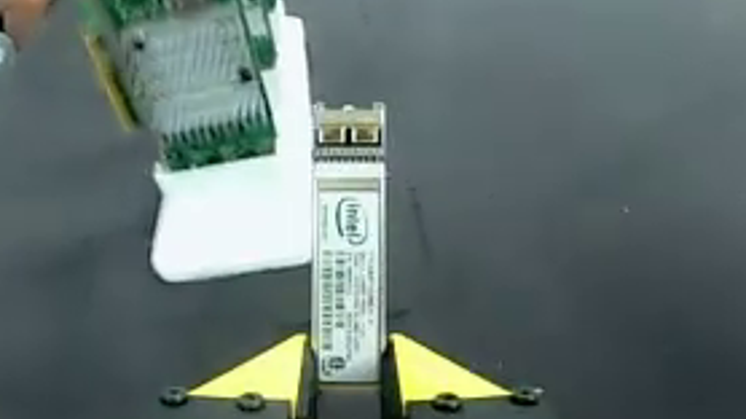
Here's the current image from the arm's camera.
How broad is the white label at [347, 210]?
around 1.3 centimeters

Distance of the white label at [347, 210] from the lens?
around 10.9 centimeters

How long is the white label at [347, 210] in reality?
around 3.9 centimeters

